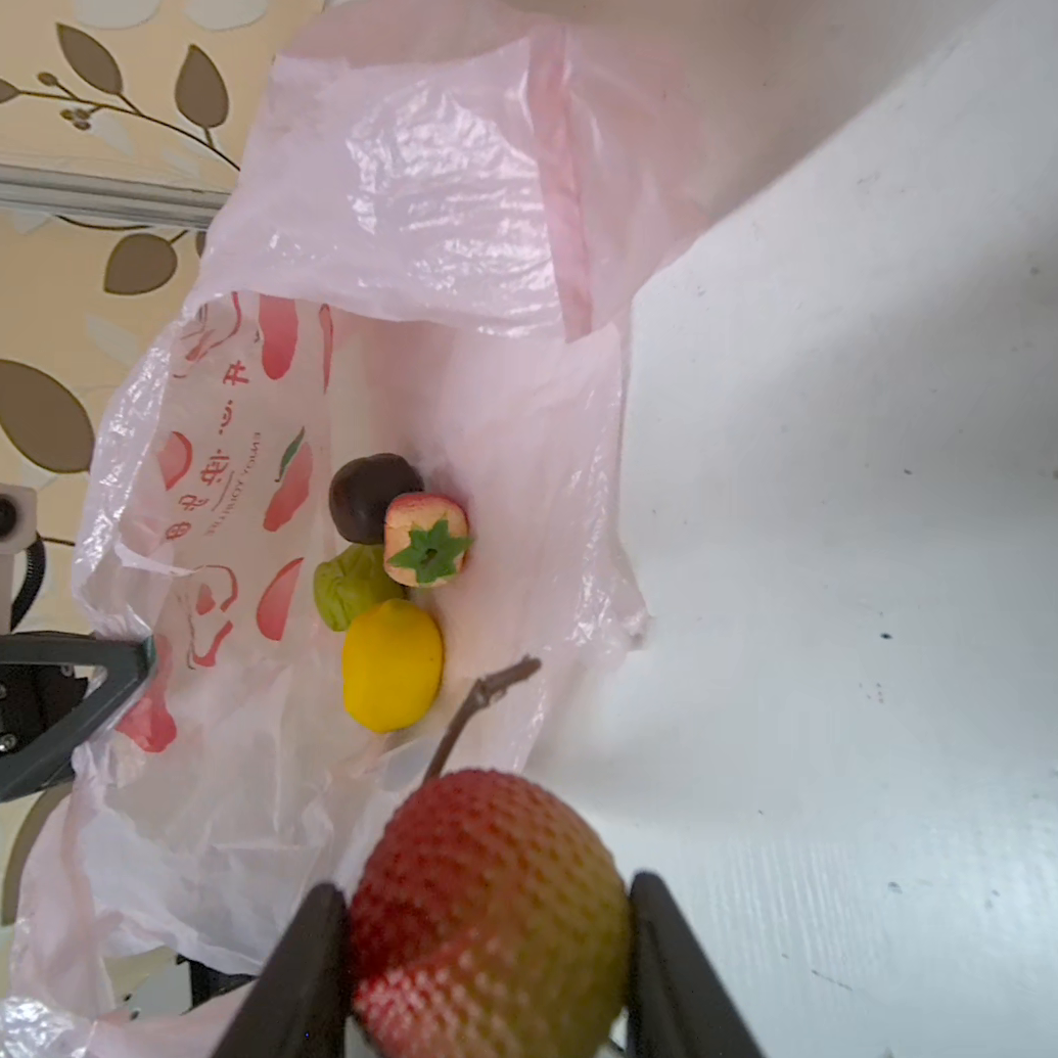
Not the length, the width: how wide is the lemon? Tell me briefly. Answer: Somewhere near 6.0cm.
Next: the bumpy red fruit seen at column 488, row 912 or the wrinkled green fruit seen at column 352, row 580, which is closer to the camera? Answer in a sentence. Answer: That's the bumpy red fruit.
